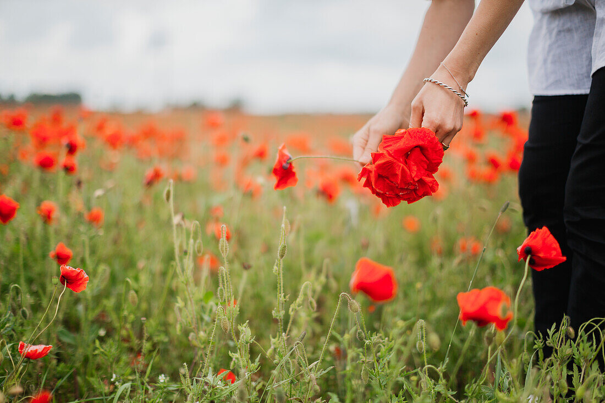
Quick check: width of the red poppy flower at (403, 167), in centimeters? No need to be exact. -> 10 centimeters.
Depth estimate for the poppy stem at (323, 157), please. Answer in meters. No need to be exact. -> 0.59 meters.
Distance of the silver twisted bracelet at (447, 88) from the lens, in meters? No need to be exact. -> 0.62 meters.
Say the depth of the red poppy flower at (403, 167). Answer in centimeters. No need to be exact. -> 56 centimeters.
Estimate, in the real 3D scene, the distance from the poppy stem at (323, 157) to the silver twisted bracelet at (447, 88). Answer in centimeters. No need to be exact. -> 20 centimeters.
